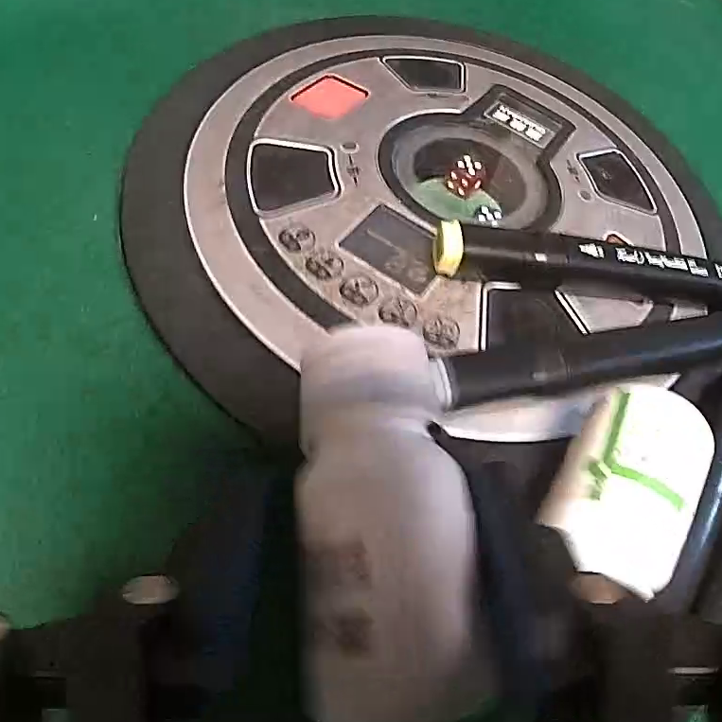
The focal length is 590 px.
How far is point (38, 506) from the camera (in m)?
0.113
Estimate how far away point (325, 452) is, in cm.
10.1
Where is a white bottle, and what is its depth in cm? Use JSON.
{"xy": [396, 639], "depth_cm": 8.2}
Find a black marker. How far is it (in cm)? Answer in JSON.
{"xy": [533, 258], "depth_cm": 15.7}
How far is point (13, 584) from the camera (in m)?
0.102
